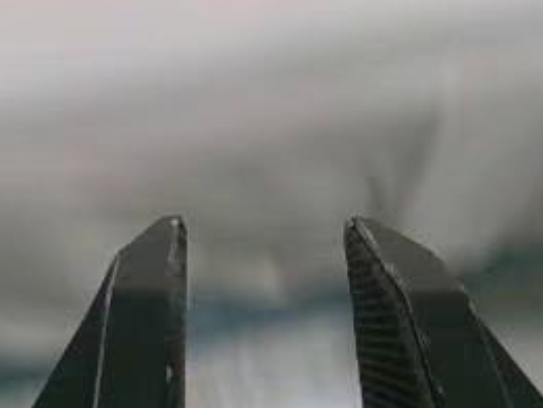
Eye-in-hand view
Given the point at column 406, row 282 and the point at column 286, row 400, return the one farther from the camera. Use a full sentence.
Between the point at column 286, row 400 and the point at column 406, row 282, the one that lies farther from the camera is the point at column 286, row 400.
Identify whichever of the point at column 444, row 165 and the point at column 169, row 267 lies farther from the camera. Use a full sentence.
Between the point at column 444, row 165 and the point at column 169, row 267, the more distant from the lens is the point at column 444, row 165.
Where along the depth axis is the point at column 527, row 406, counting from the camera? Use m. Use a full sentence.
Along the camera's viewing axis, the point at column 527, row 406 is 0.078 meters out.
